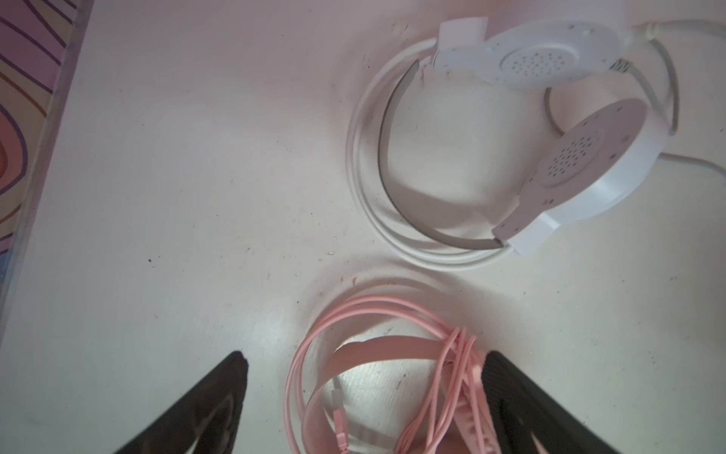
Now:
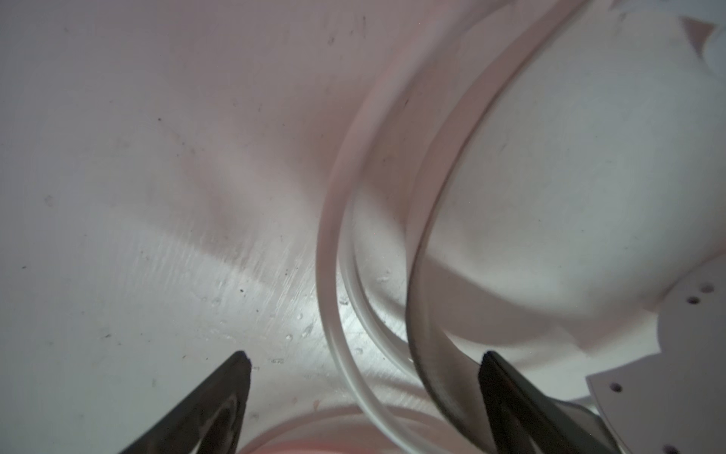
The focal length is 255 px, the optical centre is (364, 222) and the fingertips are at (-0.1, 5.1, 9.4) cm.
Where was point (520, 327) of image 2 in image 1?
[454, 215]
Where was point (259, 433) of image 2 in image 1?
[324, 307]
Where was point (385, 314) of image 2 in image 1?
[384, 218]
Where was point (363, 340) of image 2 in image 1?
[374, 234]
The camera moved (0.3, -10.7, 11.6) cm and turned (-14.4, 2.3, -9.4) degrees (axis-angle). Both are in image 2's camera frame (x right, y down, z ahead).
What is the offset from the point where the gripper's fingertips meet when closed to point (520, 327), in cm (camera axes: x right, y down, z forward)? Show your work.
In image 1: (454, 215)
Lens distortion: small
With the camera's turn undone = (454, 215) rotated by (14.4, -2.3, 9.4) degrees = (451, 164)
Parallax in y = 164 − 327 = -163 px
Pixels from centre = 164 − 222 = -58 px
Depth = (focal length × move down − pixels from centre × move ahead) ÷ parallax = (255 × (-10.7) − (-58) × 11.6) ÷ (-163) = (-2728.5 − (-672.8)) ÷ (-163) = -2055.7 ÷ (-163) = 12.6 cm
Right of the camera ≈ 7.7 cm
Down from the camera ≈ 4.8 cm
Offset = (right, down, depth) − fingertips = (7.7, 4.8, 12.6) − (-0.1, 5.1, 9.4) = (7.8, -0.3, 3.2) cm
Between the fingers? no
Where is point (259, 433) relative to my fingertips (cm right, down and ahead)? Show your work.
In image 1: (324, 307)
Lens distortion: small
With the camera's turn undone = (324, 307) rotated by (14.4, -2.3, 9.4) degrees = (308, 233)
Parallax in y = 233 − 433 = -200 px
Pixels from centre = 233 − 222 = 11 px
Depth = (focal length × move down − pixels from centre × move ahead) ÷ parallax = (255 × (-10.7) − 11 × 11.6) ÷ (-200) = (-2728.5 − 127.6) ÷ (-200) = -2856.1 ÷ (-200) = 14.3 cm
Right of the camera ≈ -5.9 cm
Down from the camera ≈ 11.1 cm
Offset = (right, down, depth) − fingertips = (-5.9, 11.1, 14.3) − (-0.1, 5.1, 9.4) = (-5.8, 6.0, 4.9) cm
Between the fingers? no
